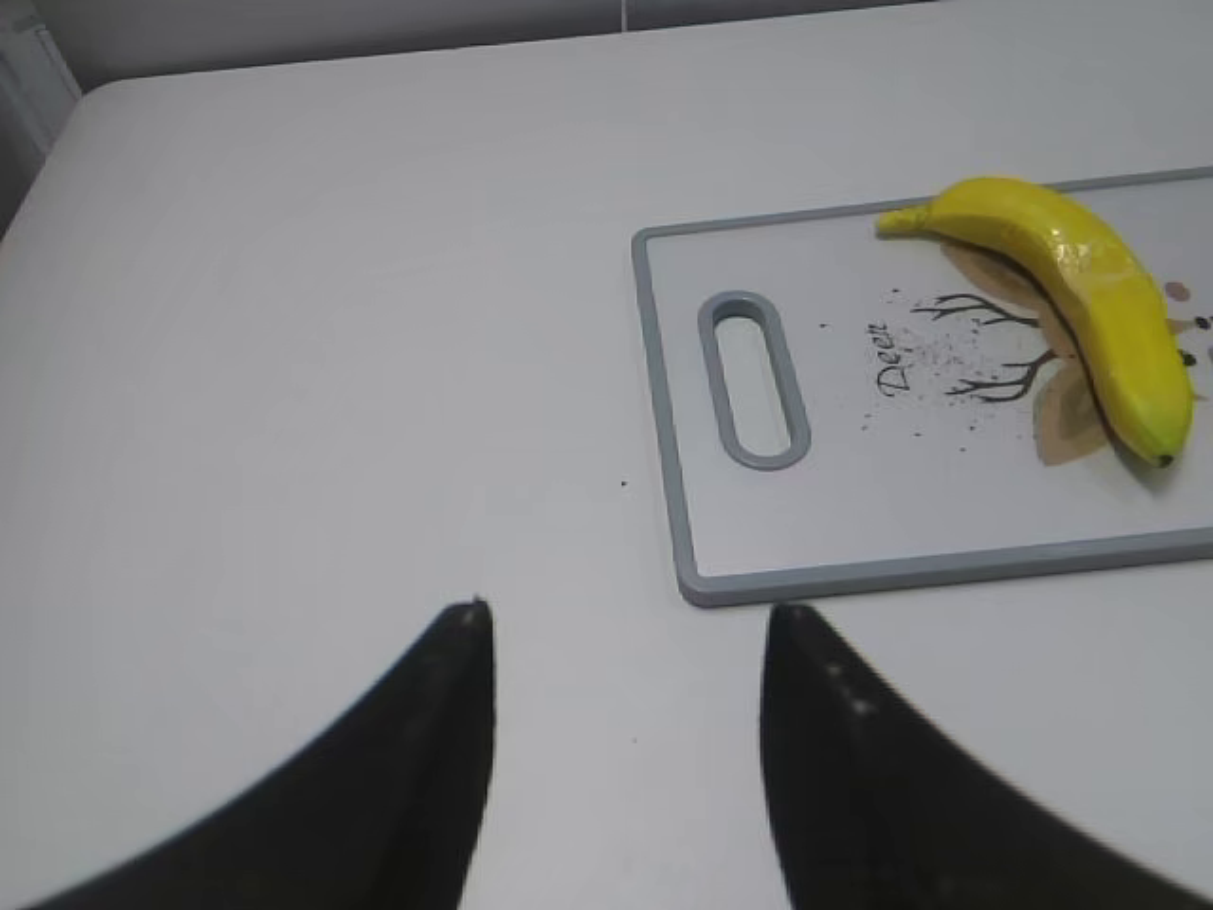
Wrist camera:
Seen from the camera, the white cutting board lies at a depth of 407 millimetres.
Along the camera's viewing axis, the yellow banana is 408 millimetres out.
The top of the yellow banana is 37 millimetres above the table.
